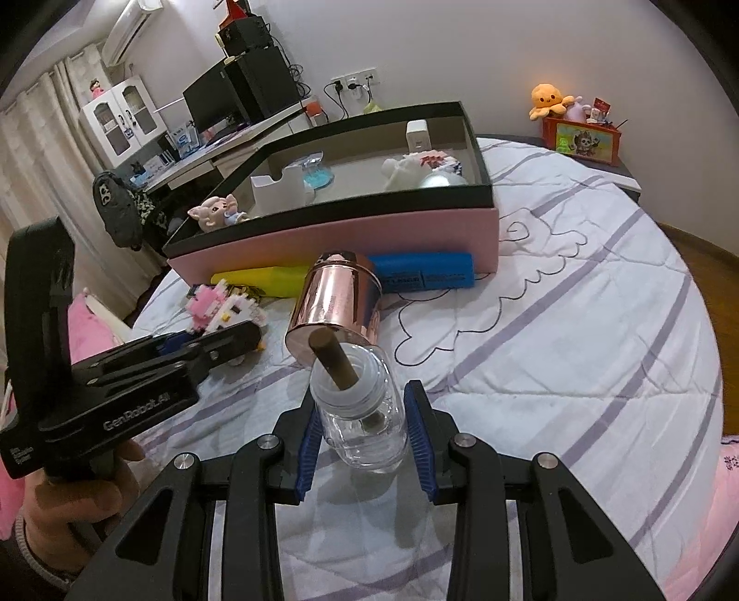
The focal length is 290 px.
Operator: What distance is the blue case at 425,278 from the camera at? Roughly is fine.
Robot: 6in
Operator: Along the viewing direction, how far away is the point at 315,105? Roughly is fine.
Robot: 44in
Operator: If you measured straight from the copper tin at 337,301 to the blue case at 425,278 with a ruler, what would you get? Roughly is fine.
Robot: 2in
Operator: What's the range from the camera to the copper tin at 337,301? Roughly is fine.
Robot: 5in
